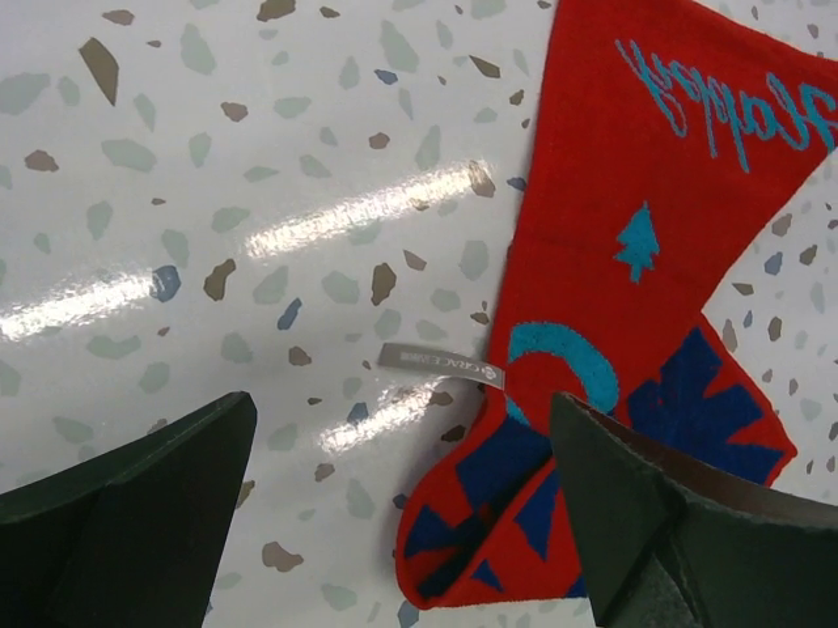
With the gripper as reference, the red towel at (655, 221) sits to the right.
